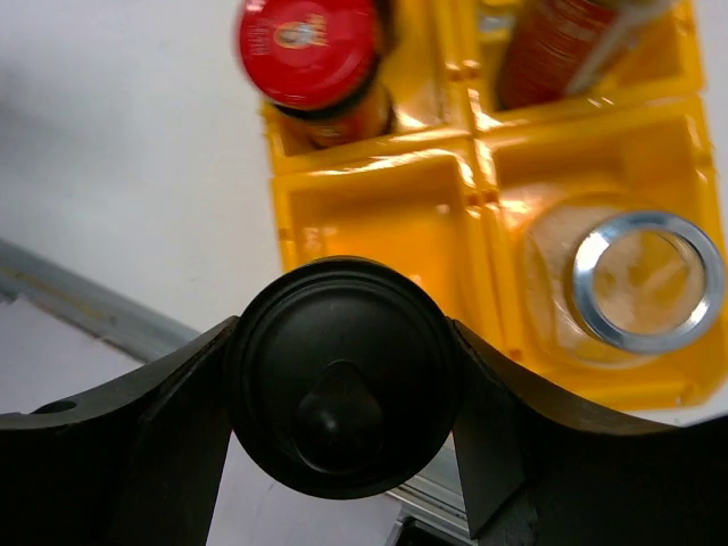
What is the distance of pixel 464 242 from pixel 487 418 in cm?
17.4

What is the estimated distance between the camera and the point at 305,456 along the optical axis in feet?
0.27

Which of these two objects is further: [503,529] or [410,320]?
[410,320]

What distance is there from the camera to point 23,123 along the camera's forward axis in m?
0.38

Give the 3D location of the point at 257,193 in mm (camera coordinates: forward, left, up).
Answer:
(348, 83, 67)

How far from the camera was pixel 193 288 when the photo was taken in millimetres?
357

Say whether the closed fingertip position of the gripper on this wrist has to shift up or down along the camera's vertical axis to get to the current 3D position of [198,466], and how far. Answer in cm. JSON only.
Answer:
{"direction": "down", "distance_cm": 2.7}

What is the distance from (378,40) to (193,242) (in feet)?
0.73

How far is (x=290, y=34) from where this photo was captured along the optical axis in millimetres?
204

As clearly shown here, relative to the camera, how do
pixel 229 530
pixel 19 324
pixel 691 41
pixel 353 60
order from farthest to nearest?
pixel 19 324 > pixel 229 530 > pixel 691 41 > pixel 353 60

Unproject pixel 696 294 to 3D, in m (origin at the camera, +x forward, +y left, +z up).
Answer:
(0.206, -0.156, -0.007)

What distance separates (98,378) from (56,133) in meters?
0.21

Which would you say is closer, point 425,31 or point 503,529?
point 503,529

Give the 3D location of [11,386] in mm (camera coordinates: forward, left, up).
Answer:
(381, 305, -92)

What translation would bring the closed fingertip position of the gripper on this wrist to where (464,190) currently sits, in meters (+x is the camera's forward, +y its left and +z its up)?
(0.101, -0.063, 0.067)

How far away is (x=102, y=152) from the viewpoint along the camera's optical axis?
36.7cm

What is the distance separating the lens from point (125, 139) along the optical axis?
1.194 ft

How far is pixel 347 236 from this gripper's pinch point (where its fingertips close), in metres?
0.19

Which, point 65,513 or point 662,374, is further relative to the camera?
point 662,374

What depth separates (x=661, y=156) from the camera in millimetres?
252

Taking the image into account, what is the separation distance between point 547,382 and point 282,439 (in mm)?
62

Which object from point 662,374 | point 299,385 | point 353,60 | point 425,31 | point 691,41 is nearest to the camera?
point 299,385

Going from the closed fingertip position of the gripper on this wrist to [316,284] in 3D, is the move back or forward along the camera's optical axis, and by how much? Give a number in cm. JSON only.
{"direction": "back", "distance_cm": 3.5}

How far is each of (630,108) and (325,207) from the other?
0.19 m

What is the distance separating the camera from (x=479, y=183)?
0.815 feet

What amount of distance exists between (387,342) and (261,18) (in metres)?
0.18

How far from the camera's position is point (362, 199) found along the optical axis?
315 mm
